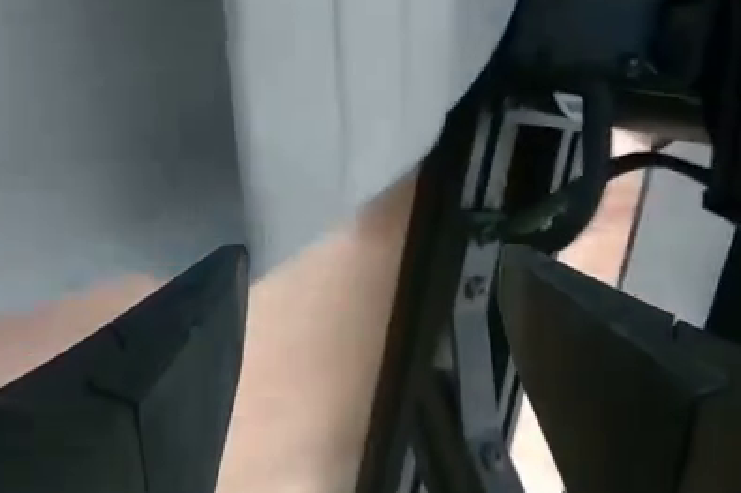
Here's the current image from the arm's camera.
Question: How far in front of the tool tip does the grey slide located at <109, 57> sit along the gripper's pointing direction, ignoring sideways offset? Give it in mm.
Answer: 41 mm.

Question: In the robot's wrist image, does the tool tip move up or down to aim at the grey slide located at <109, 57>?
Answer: Up.

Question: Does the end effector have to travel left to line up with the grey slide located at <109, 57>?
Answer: Yes.

